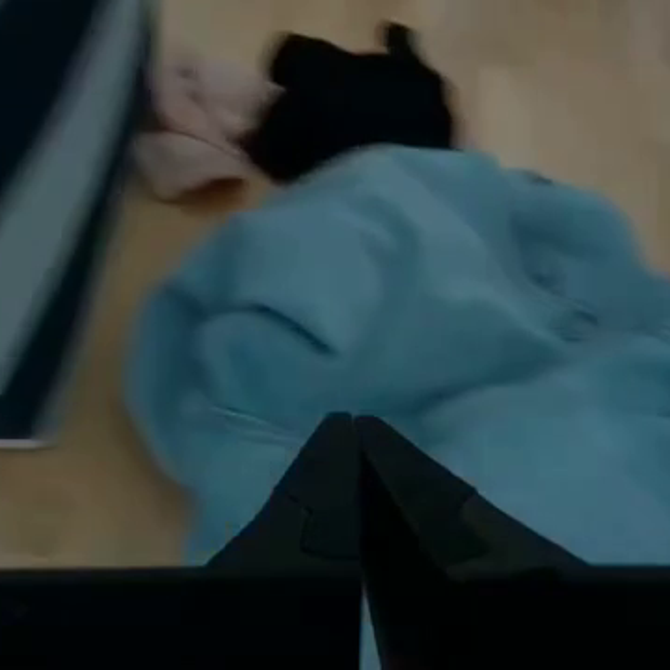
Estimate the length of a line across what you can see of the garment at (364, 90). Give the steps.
Real span ≈ 12.1 cm
Edges: (264, 112), (439, 75)
Span in pixels = √((439 − 264)² + (112 − 75)²) = 179 px
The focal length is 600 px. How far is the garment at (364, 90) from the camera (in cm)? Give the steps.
Distance from the camera = focal length × real span ÷ span in pixels = 600 × 12.1 ÷ 179 = 40.6 cm
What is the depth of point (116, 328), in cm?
37.0
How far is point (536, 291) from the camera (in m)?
0.301
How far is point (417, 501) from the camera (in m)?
0.073
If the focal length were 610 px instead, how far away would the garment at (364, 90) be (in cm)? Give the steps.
Distance from the camera = focal length × real span ÷ span in pixels = 610 × 12.1 ÷ 179 = 41.2 cm
